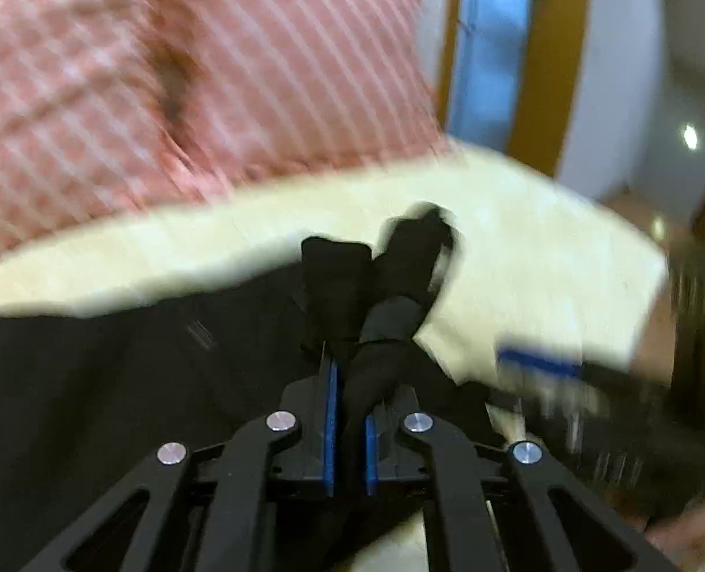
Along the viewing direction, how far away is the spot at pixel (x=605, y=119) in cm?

149.9 centimetres

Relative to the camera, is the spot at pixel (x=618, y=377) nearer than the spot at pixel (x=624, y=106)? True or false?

True

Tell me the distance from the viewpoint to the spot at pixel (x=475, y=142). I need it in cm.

147.6 centimetres

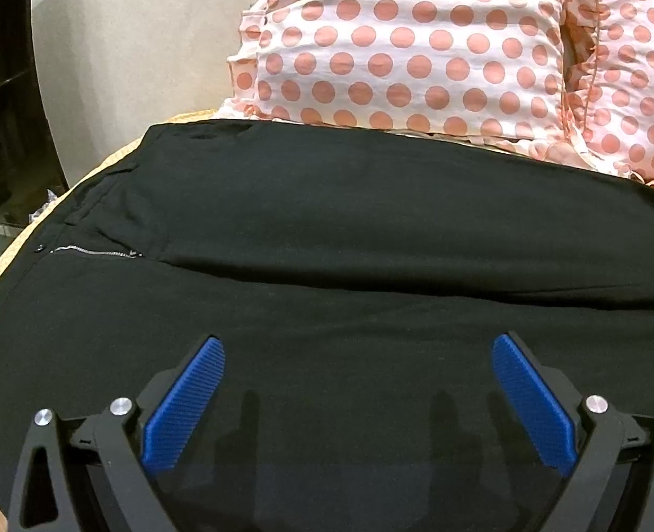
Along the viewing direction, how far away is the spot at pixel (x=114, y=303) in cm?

17.1 centimetres

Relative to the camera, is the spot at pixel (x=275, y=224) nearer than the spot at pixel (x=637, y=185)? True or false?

True

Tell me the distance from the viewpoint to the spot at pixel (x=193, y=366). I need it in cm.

9.1 centimetres

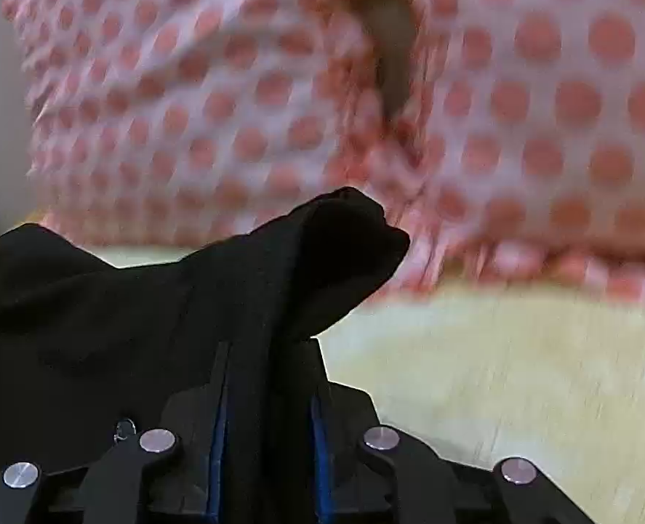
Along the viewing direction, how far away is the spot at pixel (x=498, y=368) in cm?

23.2 centimetres

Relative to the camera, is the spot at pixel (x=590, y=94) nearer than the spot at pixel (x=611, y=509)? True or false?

False

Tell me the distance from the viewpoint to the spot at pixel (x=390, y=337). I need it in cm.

27.1 centimetres

